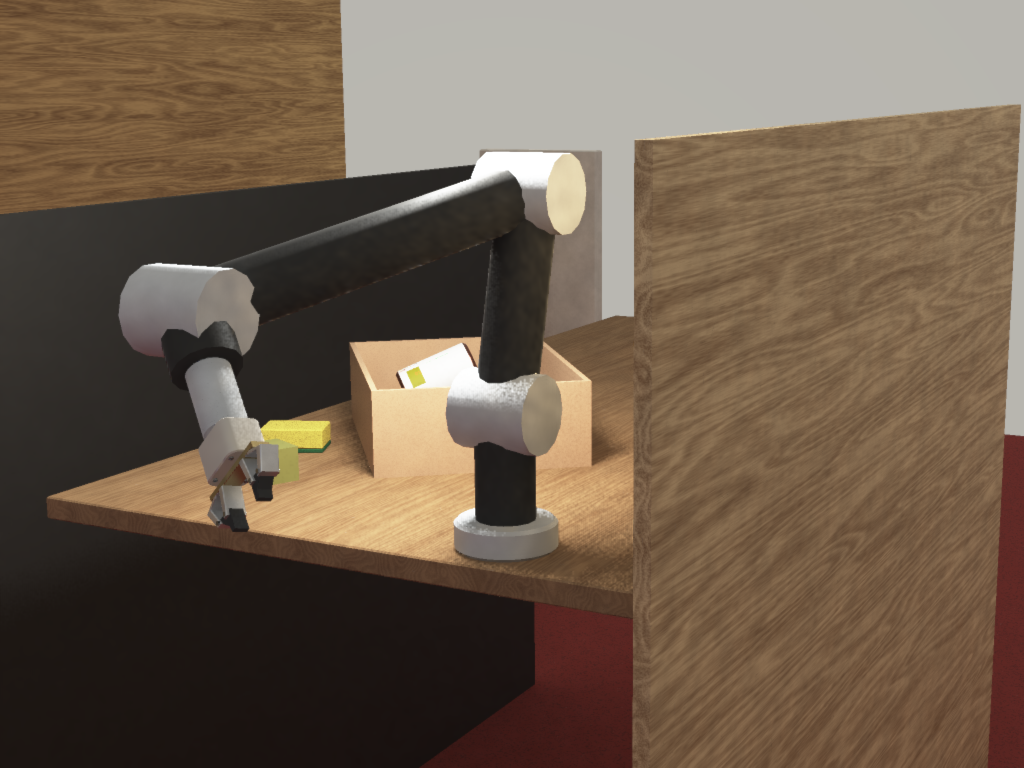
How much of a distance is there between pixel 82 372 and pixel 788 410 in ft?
3.576

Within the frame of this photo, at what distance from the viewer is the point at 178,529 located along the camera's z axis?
1.898 metres

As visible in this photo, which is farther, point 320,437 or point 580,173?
point 320,437

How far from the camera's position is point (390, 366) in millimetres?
2446

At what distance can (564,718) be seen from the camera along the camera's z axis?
3565 millimetres

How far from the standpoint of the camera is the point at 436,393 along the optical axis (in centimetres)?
206.5

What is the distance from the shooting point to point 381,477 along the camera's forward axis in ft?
6.802

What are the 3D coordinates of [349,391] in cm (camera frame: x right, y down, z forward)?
(-31.4, 1.4, 297.1)

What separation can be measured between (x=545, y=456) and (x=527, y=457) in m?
0.396

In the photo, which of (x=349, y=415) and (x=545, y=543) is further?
(x=349, y=415)

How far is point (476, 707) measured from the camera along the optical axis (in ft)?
11.547

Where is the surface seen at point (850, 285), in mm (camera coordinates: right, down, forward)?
(461, -134, 2096)

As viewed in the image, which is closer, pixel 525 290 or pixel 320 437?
pixel 525 290

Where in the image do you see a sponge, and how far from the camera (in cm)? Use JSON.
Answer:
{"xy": [300, 434], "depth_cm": 221.4}

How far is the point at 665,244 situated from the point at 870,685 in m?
1.097

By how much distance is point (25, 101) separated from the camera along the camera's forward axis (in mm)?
5912

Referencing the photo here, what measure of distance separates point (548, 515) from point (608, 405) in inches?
30.47

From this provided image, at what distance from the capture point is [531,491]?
5.668ft
